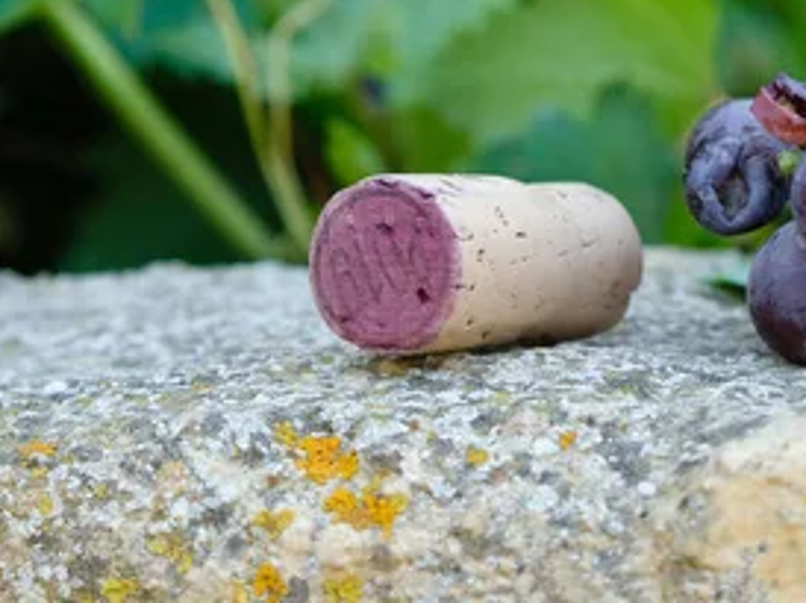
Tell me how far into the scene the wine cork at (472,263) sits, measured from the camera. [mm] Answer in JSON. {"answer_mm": 424}
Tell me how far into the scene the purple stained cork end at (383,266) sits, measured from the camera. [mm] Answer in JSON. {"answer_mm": 425}
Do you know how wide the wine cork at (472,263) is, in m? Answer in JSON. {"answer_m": 0.023}
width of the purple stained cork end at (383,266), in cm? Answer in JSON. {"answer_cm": 2.3}
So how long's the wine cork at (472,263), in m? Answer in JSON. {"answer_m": 0.044}
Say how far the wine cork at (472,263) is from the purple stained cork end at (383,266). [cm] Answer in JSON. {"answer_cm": 1.2}
